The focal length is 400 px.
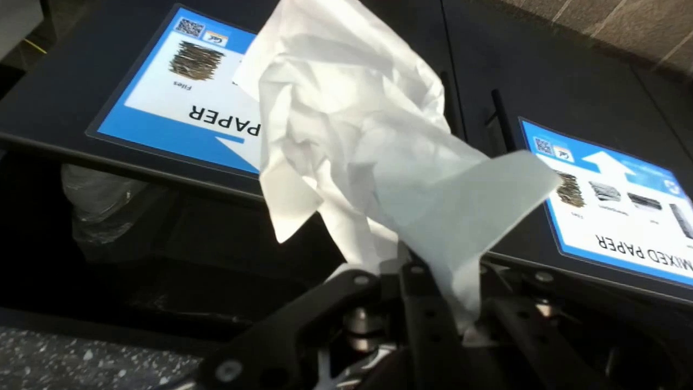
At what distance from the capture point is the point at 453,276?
0.387 ft

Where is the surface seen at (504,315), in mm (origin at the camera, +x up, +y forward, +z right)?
(-29, 96, 38)

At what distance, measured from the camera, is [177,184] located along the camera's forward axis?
13.76 inches

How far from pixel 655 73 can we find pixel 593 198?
1.973ft

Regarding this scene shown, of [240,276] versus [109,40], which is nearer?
[109,40]

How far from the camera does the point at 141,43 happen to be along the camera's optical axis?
0.423 m

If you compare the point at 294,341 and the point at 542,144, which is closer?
the point at 294,341

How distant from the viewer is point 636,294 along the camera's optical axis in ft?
1.470

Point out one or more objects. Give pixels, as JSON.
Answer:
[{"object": "crumpled white wad", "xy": [352, 123]}]

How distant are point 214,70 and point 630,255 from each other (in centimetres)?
52.6

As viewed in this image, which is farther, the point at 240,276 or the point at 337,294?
the point at 240,276

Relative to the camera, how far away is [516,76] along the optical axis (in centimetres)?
65.0

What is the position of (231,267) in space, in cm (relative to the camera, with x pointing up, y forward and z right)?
(-13.0, 71.7, -20.6)

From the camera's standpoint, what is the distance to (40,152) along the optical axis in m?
0.327

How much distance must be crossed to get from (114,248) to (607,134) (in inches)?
28.84

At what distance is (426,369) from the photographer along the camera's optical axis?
0.076 metres

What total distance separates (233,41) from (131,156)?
0.205 metres

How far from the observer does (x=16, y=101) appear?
1.105ft
